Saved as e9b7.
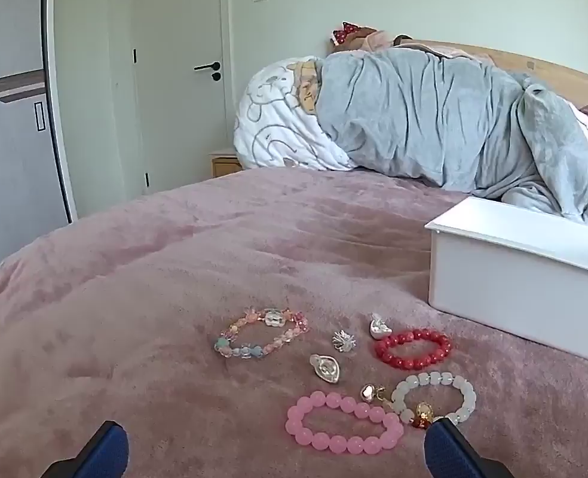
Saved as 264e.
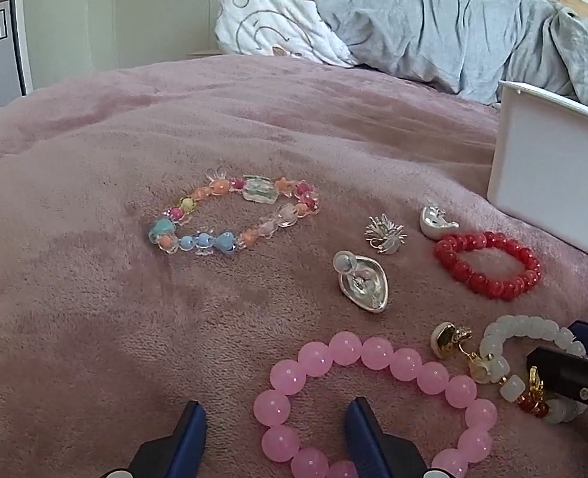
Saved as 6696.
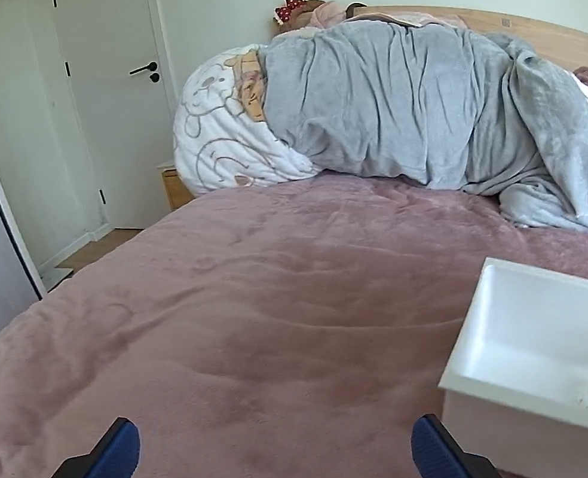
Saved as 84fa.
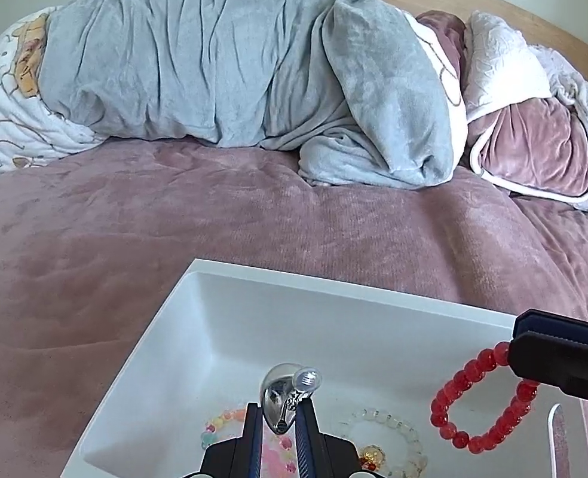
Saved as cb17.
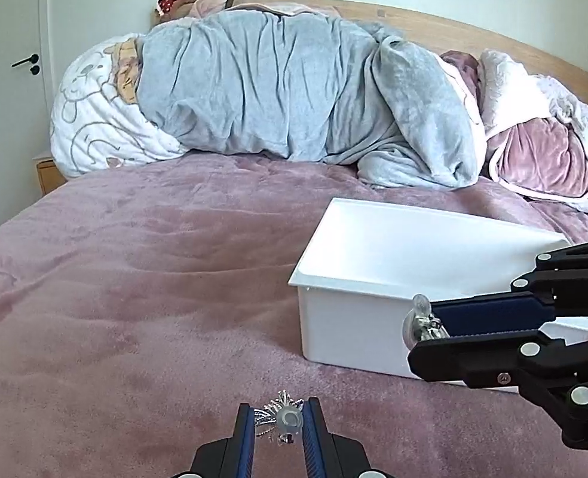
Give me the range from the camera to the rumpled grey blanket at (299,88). 0.843m
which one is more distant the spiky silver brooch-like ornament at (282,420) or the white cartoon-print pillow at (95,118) the white cartoon-print pillow
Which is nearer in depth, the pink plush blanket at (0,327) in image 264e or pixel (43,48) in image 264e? the pink plush blanket at (0,327) in image 264e
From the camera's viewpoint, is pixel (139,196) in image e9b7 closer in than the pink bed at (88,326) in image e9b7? nope
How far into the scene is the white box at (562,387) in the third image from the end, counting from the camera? 0.279m
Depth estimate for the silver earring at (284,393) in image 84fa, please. 0.113m
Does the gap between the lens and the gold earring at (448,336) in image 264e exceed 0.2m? nope
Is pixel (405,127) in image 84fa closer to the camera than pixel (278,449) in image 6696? nope
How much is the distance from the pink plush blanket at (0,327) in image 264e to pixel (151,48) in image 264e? 2.300m
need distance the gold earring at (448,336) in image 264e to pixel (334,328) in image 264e 0.046m
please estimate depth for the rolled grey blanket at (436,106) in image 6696 0.740m
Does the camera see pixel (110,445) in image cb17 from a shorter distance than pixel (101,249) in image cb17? yep
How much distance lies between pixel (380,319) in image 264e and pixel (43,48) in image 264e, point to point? 2.378m
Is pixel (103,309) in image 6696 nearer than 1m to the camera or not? yep
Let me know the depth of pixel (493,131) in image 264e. 0.506m
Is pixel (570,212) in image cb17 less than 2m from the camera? yep
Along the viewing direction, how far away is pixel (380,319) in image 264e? 0.135m
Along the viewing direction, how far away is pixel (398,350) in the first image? 0.318m
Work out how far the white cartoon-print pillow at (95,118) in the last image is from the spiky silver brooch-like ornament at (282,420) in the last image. 0.882m
